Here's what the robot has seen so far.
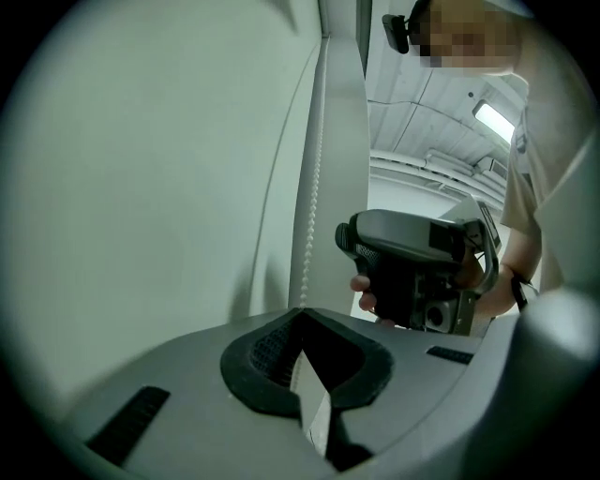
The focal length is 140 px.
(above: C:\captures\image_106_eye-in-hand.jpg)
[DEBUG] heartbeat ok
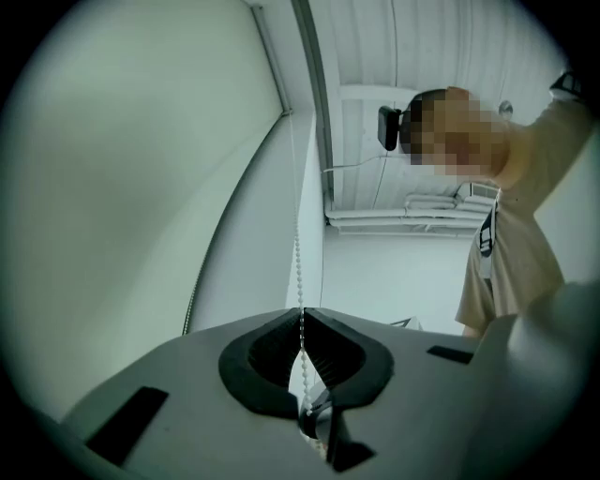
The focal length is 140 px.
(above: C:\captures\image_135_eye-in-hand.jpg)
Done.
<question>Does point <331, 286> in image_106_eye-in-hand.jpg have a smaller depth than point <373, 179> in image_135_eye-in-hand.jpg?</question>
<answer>Yep</answer>
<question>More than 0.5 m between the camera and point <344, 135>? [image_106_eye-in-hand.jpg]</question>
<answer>Nope</answer>
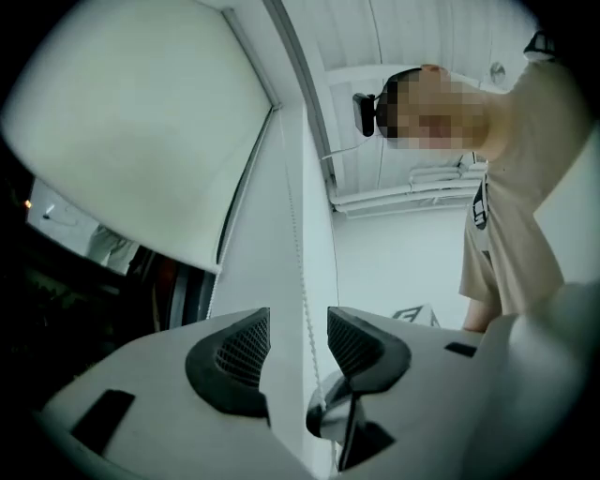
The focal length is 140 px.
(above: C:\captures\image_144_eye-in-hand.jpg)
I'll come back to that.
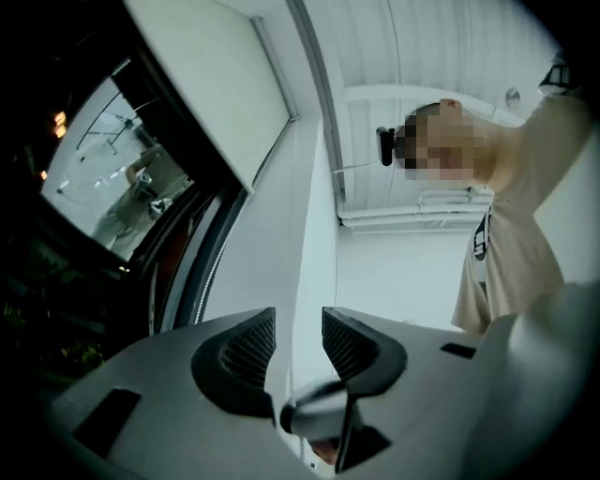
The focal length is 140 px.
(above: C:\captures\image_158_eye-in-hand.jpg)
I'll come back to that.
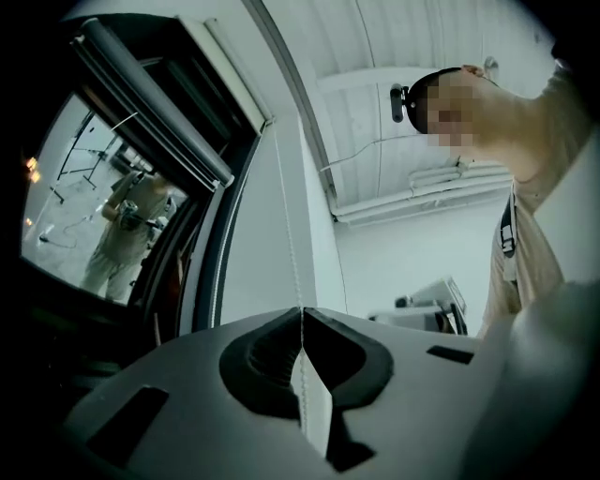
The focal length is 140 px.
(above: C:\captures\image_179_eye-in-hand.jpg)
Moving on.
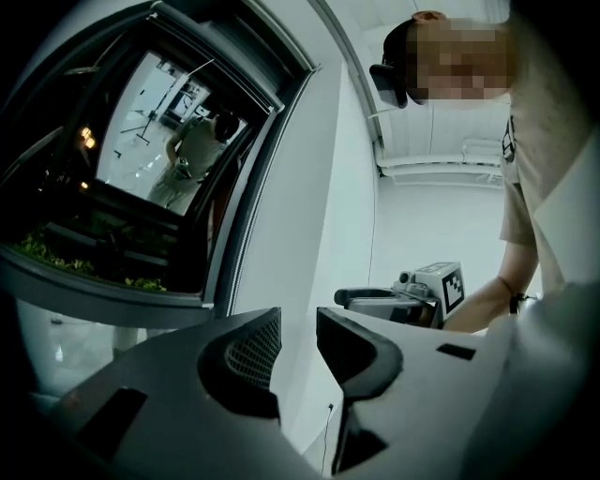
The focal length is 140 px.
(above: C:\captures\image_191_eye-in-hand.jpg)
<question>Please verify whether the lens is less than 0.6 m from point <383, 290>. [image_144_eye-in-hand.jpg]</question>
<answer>Nope</answer>
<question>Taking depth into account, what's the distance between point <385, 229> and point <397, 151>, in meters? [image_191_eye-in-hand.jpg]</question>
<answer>1.084</answer>
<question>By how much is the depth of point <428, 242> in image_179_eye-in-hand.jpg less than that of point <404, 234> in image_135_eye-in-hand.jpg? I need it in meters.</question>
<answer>0.308</answer>
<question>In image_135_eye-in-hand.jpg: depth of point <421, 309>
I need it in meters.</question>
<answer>1.338</answer>
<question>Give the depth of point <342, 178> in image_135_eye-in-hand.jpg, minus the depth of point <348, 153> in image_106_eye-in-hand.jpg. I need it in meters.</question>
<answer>1.183</answer>
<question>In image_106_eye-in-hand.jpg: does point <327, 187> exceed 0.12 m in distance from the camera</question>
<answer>Yep</answer>
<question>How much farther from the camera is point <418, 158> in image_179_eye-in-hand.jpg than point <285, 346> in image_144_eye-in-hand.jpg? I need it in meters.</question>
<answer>1.089</answer>
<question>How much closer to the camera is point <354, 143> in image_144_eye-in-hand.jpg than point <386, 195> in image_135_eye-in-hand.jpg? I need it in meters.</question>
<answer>0.426</answer>
